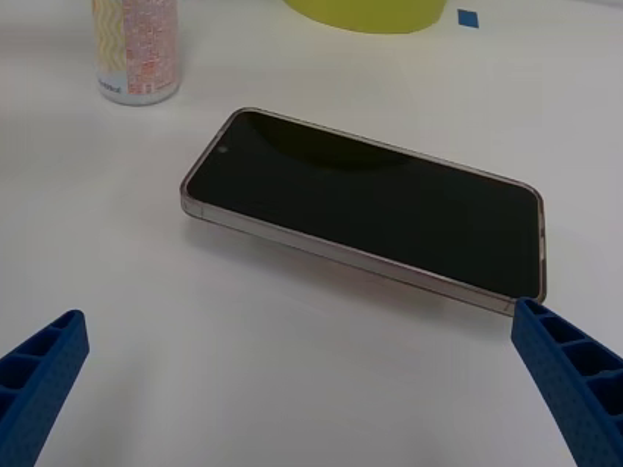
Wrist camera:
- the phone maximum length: 16 centimetres
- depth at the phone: 26 centimetres
